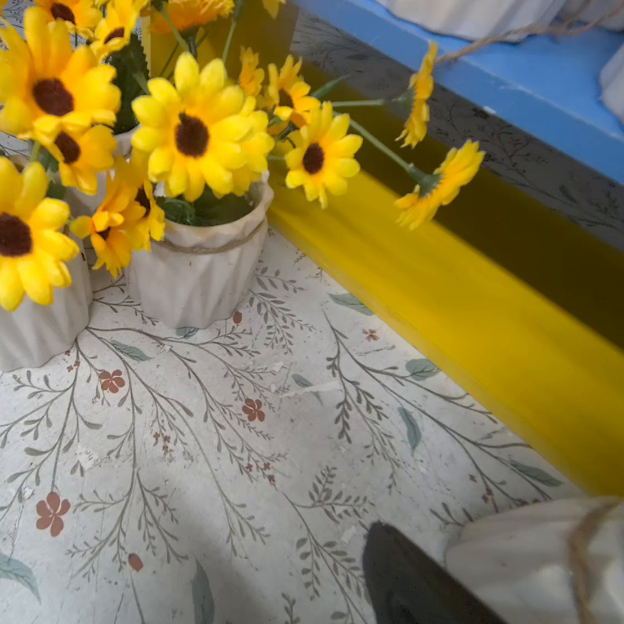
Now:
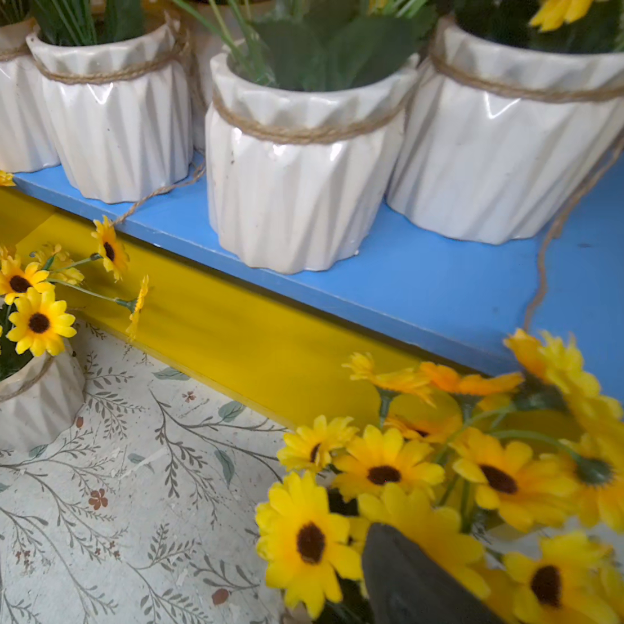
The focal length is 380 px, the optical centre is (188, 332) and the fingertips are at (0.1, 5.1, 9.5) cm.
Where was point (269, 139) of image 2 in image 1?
out of view
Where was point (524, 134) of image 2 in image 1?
out of view
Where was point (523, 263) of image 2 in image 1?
out of view
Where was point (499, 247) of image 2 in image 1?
out of view
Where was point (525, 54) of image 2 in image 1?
out of view
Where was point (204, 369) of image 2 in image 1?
[401, 310]
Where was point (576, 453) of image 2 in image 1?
out of view
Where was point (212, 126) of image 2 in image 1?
out of view
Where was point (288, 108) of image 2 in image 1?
out of view
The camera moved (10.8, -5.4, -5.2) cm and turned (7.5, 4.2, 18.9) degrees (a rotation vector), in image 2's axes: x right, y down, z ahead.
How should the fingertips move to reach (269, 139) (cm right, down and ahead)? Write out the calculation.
Same point in image 1: out of view, so can't triangulate
Estimated depth ≈ 15.8 cm
Right of the camera ≈ 3.4 cm
Down from the camera ≈ -7.5 cm
From the fingertips = (right, down, depth) - fingertips = (3.4, -7.5, 15.8) - (0.1, 5.1, 9.5) = (3.3, -12.6, 6.3) cm
Between the fingers? no
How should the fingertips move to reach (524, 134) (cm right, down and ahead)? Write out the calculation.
Same point in image 1: out of view, so can't triangulate
Estimated depth ≈ 16.5 cm
Right of the camera ≈ 14.7 cm
Down from the camera ≈ -8.0 cm
From the fingertips = (right, down, depth) - fingertips = (14.7, -8.0, 16.5) - (0.1, 5.1, 9.5) = (14.6, -13.1, 7.0) cm
Between the fingers? no
